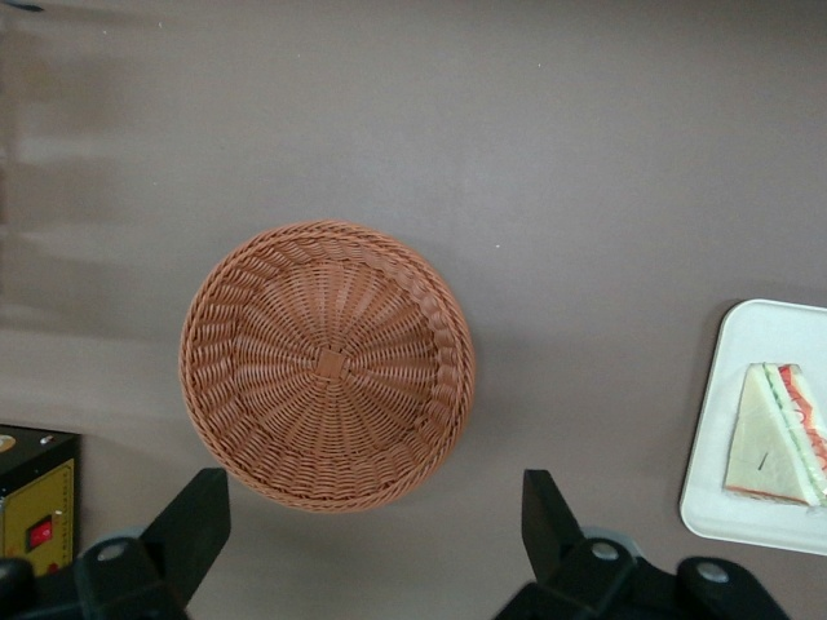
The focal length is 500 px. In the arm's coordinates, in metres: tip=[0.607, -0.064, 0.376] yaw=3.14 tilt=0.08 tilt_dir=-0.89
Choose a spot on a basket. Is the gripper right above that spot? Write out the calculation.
Basket: pixel (326, 366)
Going straight down, the gripper lands at: (420, 330)
Gap right in the image ≈ -0.100 m
Gap up in the image ≈ -0.037 m
Image right, in the arm's axes = (cos(yaw), sin(yaw)) = (cos(3.14), sin(3.14)) = (-1.000, 0.002)
Image up, in the arm's axes = (-sin(yaw), cos(yaw)) = (-0.002, -1.000)
Move = gap right × image right + gap up × image up = -0.100 × (-1.000, 0.002) + (-0.037) × (-0.002, -1.000) = (0.100, 0.037) m
Goal = tip + move = (0.607, -0.064) + (0.100, 0.037) = (0.707, -0.027) m
Length of the move = √(0.100² + 0.037²) = 0.107 m
Lined up (within 0.02 m)? 0.107 ≥ 0.02, so no
